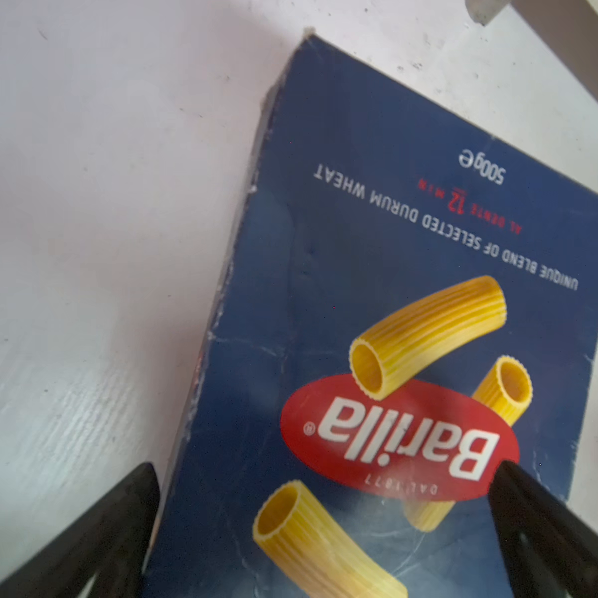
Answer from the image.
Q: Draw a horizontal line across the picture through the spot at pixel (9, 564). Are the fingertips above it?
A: yes
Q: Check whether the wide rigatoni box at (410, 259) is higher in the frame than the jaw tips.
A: yes
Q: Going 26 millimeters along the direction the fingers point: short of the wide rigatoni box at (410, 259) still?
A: yes
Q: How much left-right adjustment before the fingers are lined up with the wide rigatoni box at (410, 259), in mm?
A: right 29 millimeters
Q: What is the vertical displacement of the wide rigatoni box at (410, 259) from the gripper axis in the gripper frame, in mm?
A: up 49 millimeters
